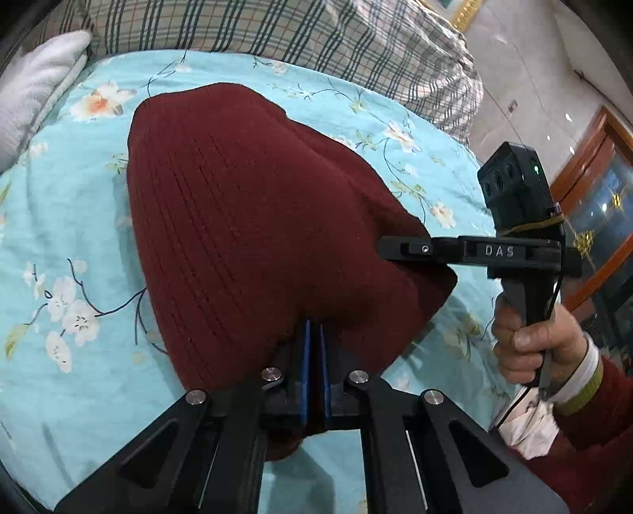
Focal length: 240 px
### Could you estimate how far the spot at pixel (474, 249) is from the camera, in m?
The camera is 0.134 m from the spot at pixel (474, 249).

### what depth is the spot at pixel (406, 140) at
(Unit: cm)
It's 48.8 cm away.

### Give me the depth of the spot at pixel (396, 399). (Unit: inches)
2.5 in, roughly.

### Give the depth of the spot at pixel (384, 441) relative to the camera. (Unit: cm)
It's about 4.7 cm away.

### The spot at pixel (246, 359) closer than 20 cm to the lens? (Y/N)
Y.

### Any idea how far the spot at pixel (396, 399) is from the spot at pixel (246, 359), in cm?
Around 5.6 cm, point to point.

